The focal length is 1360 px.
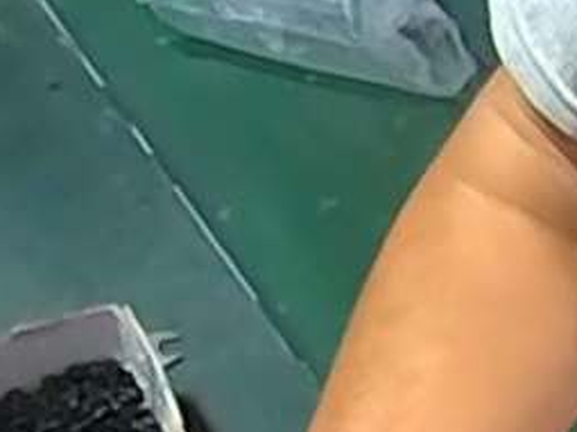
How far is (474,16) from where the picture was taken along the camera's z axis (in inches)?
76.08

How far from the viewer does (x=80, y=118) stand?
0.94 metres

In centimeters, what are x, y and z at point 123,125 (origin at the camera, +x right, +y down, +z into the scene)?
(-11.3, -6.1, 94.6)

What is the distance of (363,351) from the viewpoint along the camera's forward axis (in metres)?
0.45

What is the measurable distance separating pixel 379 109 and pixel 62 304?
108.2cm

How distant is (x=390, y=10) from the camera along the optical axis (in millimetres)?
1919

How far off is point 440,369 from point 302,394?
15.78 inches

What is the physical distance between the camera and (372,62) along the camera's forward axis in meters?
1.92

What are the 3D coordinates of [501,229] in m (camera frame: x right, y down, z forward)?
(0.070, 0.004, 0.442)

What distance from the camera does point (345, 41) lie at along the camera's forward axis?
1926 millimetres

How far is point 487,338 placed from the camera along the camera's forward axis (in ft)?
1.42

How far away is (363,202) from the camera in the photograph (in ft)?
5.80

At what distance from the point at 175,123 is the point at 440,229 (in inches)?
58.27

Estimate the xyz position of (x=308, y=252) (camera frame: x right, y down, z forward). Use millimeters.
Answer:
(26, 46, 1729)

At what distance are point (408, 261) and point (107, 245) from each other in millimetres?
451

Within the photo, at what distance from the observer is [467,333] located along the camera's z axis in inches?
17.09

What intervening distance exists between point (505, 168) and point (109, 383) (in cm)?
37.3
